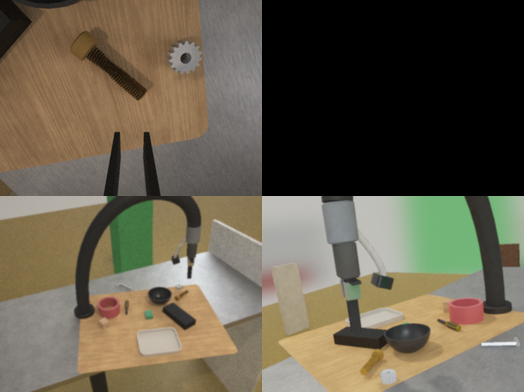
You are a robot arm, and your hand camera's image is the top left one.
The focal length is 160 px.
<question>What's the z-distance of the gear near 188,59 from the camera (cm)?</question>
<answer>15.6 centimeters</answer>
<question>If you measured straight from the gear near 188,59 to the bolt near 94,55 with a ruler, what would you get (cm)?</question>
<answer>8.8 centimeters</answer>
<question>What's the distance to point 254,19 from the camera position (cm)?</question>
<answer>15.2 centimeters</answer>
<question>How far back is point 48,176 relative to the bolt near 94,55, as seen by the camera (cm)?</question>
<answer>8.2 centimeters</answer>
